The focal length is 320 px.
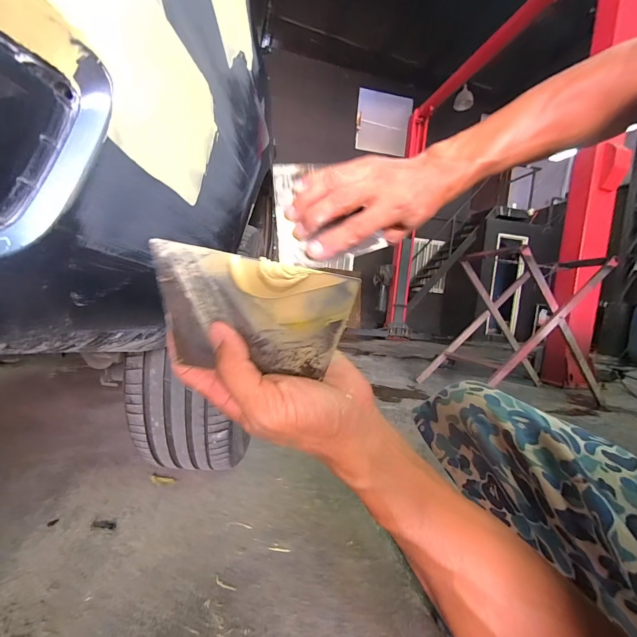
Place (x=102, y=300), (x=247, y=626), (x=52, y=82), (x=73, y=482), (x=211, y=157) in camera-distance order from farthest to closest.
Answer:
(x=73, y=482), (x=247, y=626), (x=211, y=157), (x=102, y=300), (x=52, y=82)

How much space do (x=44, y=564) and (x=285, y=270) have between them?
781 millimetres

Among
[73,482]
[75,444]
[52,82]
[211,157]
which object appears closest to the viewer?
[52,82]

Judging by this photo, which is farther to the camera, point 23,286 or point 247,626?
point 247,626

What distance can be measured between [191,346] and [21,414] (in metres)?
1.449

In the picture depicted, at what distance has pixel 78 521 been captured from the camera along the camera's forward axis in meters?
0.661

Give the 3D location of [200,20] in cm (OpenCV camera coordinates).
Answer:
(-14.2, -35.4, 38.5)

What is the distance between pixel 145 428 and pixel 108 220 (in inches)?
21.68

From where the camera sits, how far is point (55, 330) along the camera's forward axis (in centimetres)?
30.1

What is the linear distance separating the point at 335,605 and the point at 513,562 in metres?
0.479

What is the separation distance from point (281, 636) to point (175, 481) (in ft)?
1.590

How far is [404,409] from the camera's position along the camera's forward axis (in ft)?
5.759

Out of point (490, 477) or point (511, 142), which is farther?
point (490, 477)

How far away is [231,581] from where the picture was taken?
56.5 cm

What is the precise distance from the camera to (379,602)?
56.9cm

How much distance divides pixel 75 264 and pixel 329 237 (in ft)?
0.750

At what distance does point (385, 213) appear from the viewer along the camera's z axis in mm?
299

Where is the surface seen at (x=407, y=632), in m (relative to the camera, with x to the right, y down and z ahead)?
(0.147, 0.526, 0.527)

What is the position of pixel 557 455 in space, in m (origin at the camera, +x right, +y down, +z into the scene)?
(0.303, 0.175, 0.418)

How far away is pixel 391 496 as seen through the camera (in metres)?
0.211

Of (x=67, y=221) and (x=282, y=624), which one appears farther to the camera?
(x=282, y=624)

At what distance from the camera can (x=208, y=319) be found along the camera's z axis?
0.203m

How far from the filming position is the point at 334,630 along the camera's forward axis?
0.503m
